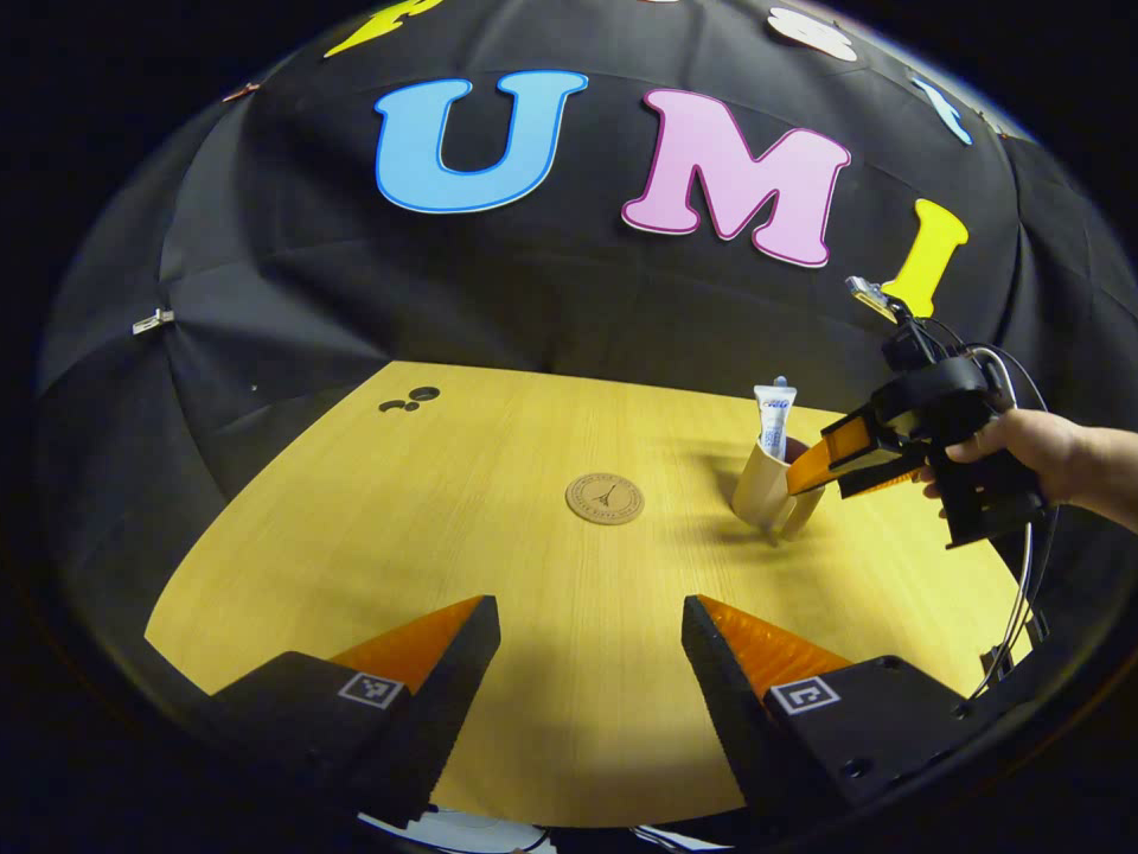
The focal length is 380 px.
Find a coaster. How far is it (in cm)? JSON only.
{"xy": [605, 498], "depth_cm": 43.1}
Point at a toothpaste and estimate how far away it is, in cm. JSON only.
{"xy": [774, 415], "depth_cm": 40.0}
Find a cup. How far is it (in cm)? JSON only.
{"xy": [765, 486], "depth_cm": 39.4}
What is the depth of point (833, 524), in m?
0.427
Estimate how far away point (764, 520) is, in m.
0.410
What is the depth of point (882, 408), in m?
0.210
